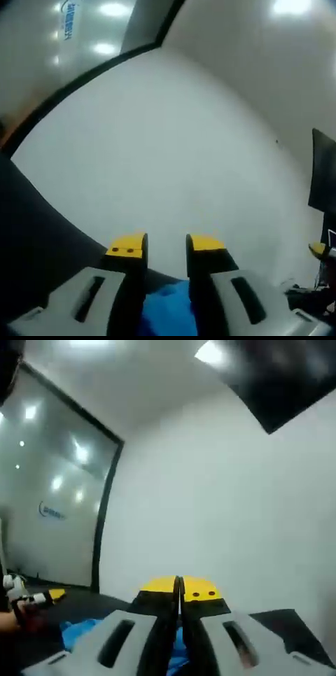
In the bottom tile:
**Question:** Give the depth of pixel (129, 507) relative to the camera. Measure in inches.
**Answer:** 41.4 inches.

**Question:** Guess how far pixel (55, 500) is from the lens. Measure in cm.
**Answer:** Estimated at 87.0 centimetres.

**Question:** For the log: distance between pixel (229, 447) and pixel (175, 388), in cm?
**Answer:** Around 88.2 centimetres.

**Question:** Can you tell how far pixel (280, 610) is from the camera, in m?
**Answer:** Around 0.347 metres.

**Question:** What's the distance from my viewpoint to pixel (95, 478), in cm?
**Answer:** The depth is 124.0 centimetres.

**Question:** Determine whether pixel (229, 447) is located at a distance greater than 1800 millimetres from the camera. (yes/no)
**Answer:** no

